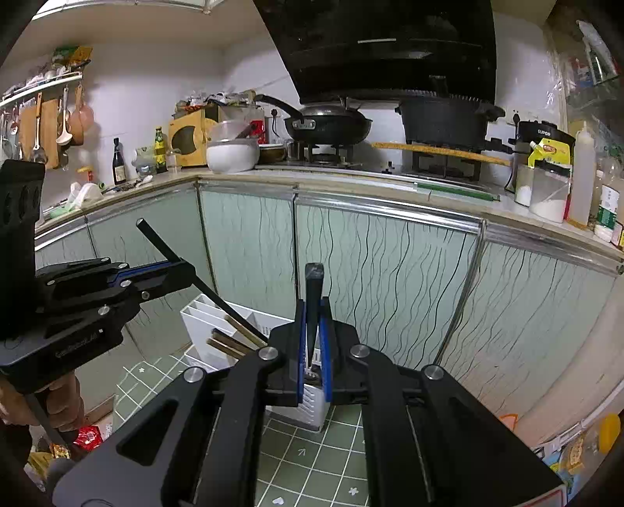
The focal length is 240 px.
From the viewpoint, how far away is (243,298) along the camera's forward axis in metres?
0.912

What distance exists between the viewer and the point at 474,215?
381 millimetres

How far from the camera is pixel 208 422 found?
0.057 metres

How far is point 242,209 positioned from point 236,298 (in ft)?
1.334

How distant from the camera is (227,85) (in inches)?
49.72

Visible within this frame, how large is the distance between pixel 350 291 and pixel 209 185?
59.5 centimetres

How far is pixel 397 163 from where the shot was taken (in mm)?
971

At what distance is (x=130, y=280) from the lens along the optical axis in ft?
0.371

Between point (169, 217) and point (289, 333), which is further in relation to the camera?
point (169, 217)

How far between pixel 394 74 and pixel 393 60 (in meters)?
0.068

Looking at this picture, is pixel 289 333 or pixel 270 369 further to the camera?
pixel 289 333

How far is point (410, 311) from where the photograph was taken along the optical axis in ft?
1.746

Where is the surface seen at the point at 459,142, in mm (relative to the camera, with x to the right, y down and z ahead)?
(409, -291, 514)

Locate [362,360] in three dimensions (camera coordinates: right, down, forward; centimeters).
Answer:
(1.8, 3.8, 7.5)

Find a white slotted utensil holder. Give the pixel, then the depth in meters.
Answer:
(203, 324), 0.309 meters

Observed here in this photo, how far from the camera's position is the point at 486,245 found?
1.222ft

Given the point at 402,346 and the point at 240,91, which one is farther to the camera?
the point at 240,91

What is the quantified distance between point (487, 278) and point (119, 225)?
1000mm
